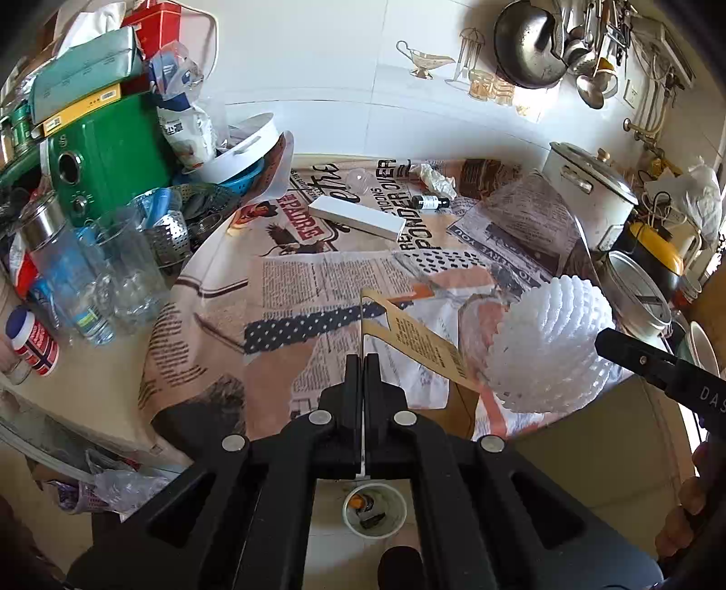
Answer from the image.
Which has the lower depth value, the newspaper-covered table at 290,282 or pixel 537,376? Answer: pixel 537,376
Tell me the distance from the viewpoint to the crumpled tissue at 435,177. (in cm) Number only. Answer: 52.7
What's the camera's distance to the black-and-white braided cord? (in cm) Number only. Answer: No black-and-white braided cord visible
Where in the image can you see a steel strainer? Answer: 167,231
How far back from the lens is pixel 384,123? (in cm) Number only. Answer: 50.1
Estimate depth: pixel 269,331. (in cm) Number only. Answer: 28.3
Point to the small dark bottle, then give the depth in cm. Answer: 429,200, 48.7 cm
